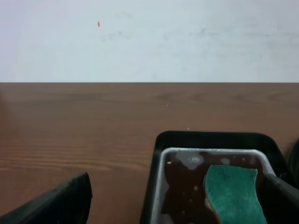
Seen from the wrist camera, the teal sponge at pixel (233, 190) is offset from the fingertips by 71mm right.
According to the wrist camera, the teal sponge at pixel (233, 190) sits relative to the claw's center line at 123mm down.
